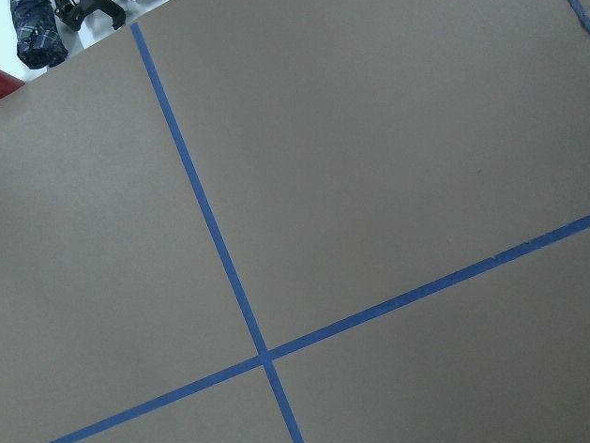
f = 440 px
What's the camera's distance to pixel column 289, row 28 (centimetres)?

45.7

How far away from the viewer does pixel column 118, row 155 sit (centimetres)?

48.7

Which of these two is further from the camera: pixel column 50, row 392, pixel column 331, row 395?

pixel column 50, row 392

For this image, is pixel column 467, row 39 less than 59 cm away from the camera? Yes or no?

yes

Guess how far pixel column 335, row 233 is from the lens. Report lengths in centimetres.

42.7

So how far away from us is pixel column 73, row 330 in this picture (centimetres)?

47.8

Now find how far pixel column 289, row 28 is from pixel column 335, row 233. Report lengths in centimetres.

22.0

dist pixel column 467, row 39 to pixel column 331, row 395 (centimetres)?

36.4

